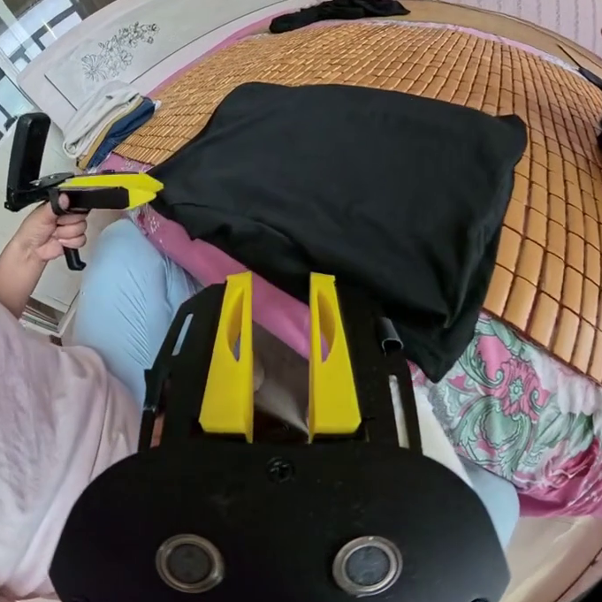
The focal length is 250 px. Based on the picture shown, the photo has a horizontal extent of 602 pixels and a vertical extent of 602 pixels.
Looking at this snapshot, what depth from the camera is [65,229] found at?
22.8 centimetres

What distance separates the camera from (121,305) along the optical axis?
16.53 inches

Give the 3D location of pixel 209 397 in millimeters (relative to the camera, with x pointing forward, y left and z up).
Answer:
(65, 25, -28)

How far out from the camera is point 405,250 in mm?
205

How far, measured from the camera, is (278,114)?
32.8 cm

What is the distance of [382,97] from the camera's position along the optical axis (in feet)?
0.900

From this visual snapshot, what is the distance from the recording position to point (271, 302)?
0.881ft

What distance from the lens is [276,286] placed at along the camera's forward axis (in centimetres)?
25.6

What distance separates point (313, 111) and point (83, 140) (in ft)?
2.703

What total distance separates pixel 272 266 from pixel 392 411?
20.0 cm

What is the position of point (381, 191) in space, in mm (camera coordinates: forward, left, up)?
(234, -85, 110)

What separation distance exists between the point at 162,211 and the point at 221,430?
1.254 feet

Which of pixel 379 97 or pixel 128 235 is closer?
pixel 379 97

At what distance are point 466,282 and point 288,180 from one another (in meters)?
0.220

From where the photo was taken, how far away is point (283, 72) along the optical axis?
477mm

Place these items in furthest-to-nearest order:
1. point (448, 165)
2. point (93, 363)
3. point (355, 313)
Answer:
point (93, 363) > point (448, 165) > point (355, 313)

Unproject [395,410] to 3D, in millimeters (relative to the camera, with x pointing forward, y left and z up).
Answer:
(69, -28, -33)

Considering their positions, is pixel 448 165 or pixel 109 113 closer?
pixel 448 165

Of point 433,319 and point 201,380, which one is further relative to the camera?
point 433,319

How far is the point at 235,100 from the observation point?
37.9 centimetres

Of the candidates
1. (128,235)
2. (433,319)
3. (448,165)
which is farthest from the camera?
(128,235)

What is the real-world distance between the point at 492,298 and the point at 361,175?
7.11 inches

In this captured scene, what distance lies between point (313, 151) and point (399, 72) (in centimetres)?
35.2
